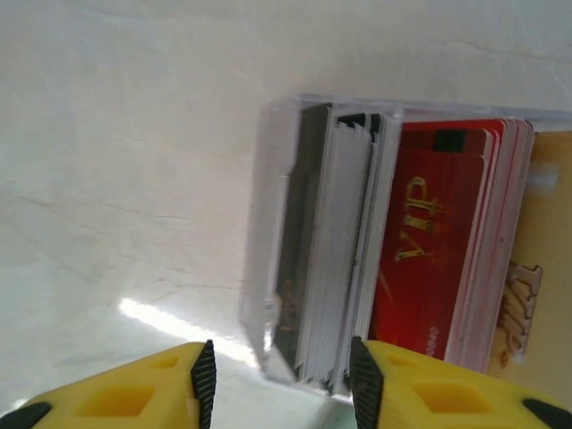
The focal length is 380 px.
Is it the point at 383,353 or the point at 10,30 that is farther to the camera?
the point at 10,30

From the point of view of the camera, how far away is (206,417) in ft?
0.286

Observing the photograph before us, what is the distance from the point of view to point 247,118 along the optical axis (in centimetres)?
17.5

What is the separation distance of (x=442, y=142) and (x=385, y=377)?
77 millimetres

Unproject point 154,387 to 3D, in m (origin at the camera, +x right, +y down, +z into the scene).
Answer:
(-0.024, 0.032, 0.069)

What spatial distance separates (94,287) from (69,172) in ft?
0.195

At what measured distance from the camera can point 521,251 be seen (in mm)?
114

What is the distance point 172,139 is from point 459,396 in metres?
0.156

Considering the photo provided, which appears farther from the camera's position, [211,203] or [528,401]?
[211,203]

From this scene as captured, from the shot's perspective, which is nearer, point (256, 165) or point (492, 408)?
point (492, 408)

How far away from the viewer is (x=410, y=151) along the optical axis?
0.129m

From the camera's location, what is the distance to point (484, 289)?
0.111 metres

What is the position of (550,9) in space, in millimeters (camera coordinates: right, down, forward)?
(108, -84, 159)

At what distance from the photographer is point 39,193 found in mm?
190

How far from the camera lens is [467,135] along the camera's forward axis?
0.111m

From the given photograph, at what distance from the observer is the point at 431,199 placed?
12.0 cm

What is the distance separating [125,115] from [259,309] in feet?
0.374

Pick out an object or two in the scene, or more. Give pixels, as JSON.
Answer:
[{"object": "clear rack", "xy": [271, 235]}]
